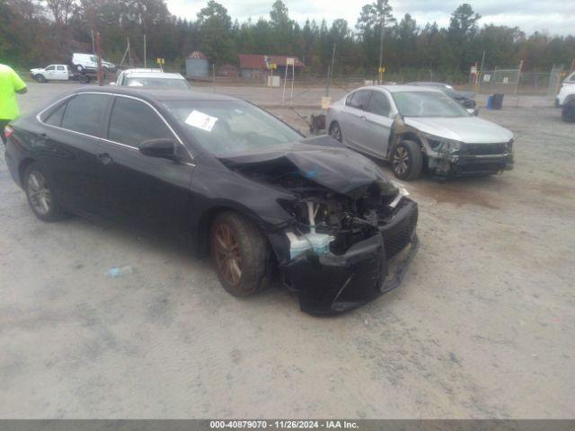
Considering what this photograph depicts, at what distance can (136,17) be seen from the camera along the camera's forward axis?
70.7 metres

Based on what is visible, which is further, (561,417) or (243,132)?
(243,132)

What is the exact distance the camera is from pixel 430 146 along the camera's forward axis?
709cm

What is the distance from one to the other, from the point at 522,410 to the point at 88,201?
162 inches

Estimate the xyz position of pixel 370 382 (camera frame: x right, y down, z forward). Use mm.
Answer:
(518, 1044, 2740)

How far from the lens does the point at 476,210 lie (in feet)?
20.0

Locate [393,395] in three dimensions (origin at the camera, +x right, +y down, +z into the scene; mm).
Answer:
(634, 1082, 2643)

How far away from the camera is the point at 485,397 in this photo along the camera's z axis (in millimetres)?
2639

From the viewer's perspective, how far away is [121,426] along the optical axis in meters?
2.40

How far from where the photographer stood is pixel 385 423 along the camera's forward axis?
2.45 metres

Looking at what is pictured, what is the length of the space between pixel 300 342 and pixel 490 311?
1.61 metres

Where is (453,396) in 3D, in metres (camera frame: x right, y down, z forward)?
(0.99, 1.09, 2.64)

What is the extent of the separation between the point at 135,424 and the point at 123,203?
2297mm

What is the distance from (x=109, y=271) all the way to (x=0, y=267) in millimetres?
1044

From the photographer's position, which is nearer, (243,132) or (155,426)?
(155,426)

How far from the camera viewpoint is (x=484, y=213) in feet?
19.6

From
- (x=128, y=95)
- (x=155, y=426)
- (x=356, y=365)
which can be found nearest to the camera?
(x=155, y=426)

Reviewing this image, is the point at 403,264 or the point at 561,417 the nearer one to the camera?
the point at 561,417

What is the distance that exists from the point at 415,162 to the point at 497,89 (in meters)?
28.7

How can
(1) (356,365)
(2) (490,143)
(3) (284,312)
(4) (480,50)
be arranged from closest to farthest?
(1) (356,365), (3) (284,312), (2) (490,143), (4) (480,50)

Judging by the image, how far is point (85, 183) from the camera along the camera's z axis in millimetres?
4457

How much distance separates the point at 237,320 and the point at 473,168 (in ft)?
16.6

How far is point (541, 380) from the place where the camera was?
2.79m
